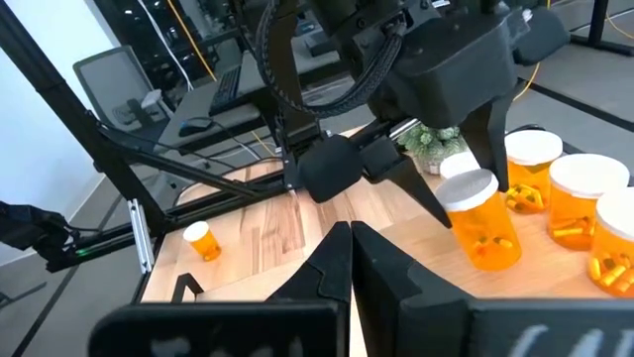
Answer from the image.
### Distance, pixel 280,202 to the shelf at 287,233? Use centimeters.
10.0 cm

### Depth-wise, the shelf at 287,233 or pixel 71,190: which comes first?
the shelf at 287,233

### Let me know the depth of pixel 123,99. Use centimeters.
244.5 cm

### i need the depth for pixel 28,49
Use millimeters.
503 mm

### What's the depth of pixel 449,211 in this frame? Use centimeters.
22.9 cm

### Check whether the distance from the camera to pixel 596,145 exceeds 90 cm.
yes

